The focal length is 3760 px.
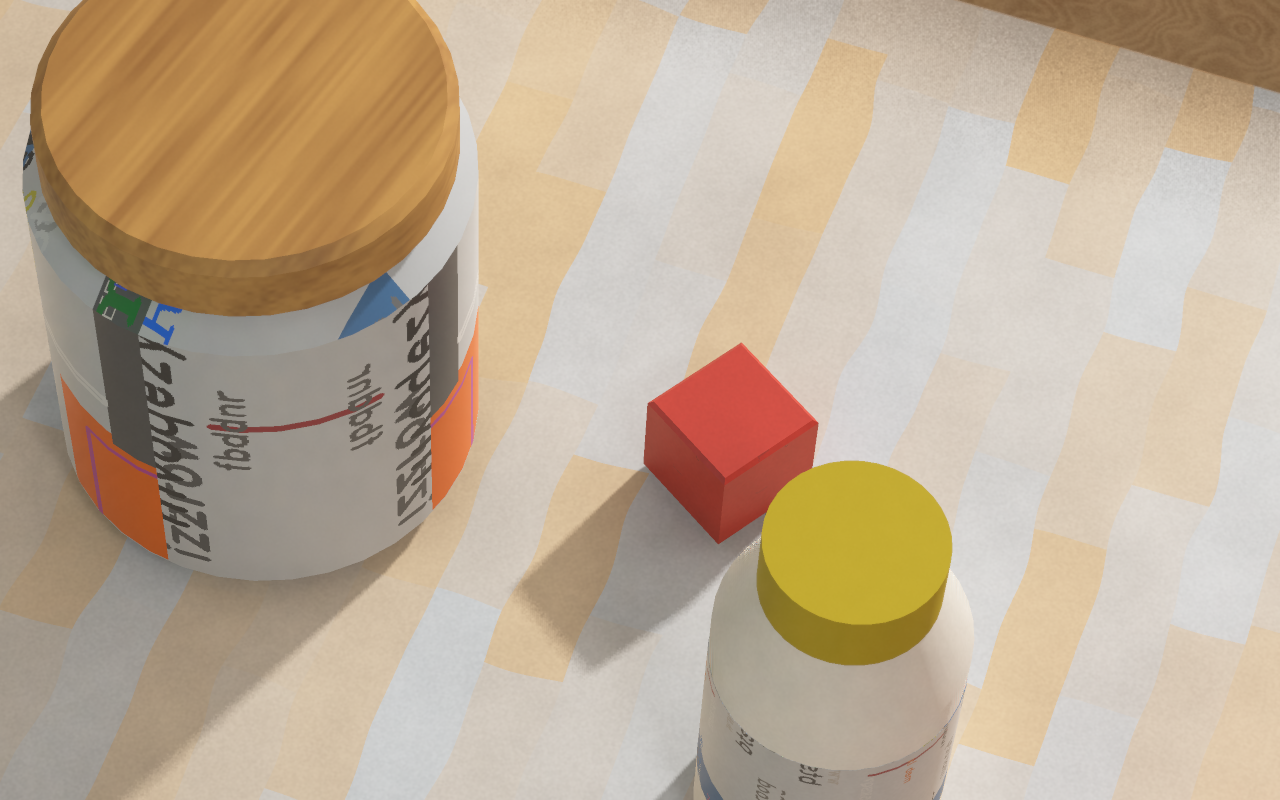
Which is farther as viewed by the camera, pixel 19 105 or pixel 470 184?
pixel 19 105

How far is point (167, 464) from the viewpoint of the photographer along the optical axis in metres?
0.65

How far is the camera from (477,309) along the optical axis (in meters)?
0.67

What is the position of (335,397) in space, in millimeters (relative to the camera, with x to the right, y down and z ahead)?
(-51, 0, 631)

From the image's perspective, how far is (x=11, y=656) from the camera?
0.67 metres

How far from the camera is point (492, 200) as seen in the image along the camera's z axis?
731mm

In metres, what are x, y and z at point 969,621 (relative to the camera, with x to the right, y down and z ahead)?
(0.054, 0.036, 0.610)

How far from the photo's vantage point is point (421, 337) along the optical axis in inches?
24.98

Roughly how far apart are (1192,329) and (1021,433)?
1.66 inches

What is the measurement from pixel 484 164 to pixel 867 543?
0.18 metres

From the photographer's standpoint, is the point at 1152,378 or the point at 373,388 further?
the point at 1152,378

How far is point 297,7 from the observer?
24.78 inches

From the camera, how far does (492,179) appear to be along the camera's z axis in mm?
734

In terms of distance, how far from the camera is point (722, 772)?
2.062ft

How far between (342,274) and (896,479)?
0.10 meters

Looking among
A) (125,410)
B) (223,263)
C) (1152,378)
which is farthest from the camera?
(1152,378)

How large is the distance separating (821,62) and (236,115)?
172 millimetres
